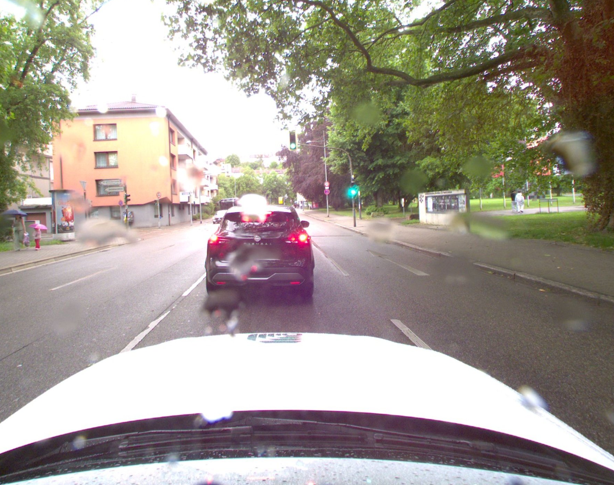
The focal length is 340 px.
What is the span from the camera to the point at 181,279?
7192mm

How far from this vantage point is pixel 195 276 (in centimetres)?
753

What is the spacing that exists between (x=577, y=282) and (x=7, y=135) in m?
23.3

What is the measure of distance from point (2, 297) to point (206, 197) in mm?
46702

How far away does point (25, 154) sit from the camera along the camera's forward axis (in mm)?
14878

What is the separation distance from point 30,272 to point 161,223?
25.3 m

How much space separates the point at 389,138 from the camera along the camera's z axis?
1286 inches

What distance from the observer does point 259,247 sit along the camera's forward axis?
17.2ft

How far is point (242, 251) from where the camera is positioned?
523cm

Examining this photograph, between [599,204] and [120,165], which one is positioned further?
[120,165]

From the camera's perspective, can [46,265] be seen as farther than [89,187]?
No

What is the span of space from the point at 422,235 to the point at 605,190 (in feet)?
19.5

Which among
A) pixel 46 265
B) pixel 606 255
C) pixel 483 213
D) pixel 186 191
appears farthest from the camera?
pixel 186 191

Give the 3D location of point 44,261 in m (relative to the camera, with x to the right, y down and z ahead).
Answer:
(-9.16, 0.68, 10.87)

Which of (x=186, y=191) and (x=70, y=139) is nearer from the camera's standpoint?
(x=70, y=139)

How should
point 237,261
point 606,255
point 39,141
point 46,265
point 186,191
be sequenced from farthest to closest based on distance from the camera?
point 186,191, point 39,141, point 46,265, point 606,255, point 237,261

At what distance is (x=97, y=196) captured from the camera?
102ft

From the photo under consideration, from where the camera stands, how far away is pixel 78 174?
101 ft

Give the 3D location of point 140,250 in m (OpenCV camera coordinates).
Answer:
(-7.12, 0.33, 13.66)

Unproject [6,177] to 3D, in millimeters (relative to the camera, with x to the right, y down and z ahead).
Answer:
(-15284, -3171, 15194)

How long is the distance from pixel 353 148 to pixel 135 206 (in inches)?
881

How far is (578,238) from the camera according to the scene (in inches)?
399

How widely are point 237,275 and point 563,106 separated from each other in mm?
9255
